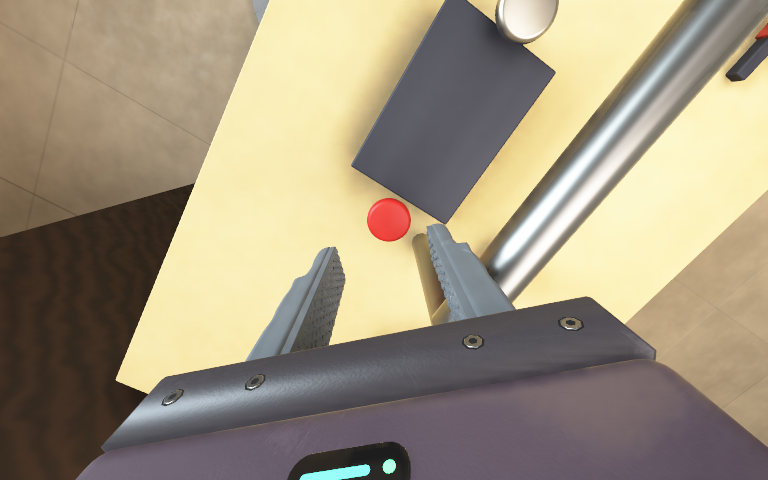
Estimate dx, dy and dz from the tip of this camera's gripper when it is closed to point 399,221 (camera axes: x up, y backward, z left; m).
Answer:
(0.025, -0.084, -0.013)

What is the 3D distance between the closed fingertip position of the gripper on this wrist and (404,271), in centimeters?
19.1

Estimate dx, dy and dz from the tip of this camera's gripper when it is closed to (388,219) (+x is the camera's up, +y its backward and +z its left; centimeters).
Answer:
(2.7, -8.3, -0.4)

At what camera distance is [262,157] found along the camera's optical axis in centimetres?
32.6

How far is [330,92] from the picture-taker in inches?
11.97

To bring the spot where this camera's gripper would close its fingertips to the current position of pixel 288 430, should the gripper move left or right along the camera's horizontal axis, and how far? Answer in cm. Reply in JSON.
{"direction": "left", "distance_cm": 1.8}

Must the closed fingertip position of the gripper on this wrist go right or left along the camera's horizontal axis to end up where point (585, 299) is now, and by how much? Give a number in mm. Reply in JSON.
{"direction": "right", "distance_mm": 46}

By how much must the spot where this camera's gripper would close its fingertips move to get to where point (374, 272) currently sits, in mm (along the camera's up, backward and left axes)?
(-32, -188, 12)

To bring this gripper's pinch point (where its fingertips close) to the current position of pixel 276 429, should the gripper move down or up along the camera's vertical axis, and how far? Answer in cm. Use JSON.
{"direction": "down", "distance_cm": 2.6}

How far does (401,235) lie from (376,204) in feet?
0.119

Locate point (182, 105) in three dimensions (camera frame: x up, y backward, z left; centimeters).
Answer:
(48.6, -108.7, 72.8)

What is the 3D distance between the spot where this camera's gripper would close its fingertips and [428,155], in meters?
0.132

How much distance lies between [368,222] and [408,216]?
3.6 cm

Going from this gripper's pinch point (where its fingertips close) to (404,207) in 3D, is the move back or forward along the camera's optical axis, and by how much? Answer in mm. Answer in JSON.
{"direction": "forward", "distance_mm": 81}

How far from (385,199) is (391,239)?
3.7 centimetres

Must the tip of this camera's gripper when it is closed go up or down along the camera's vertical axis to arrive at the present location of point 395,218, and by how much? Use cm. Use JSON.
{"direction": "up", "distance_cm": 2.8}

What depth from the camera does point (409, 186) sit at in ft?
0.940

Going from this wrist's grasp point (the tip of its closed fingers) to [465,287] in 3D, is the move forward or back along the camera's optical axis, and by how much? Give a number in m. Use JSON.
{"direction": "back", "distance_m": 0.080}

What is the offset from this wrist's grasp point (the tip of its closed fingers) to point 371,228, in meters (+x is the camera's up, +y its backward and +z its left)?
(0.019, -0.087, 0.012)

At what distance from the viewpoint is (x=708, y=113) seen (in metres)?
0.310
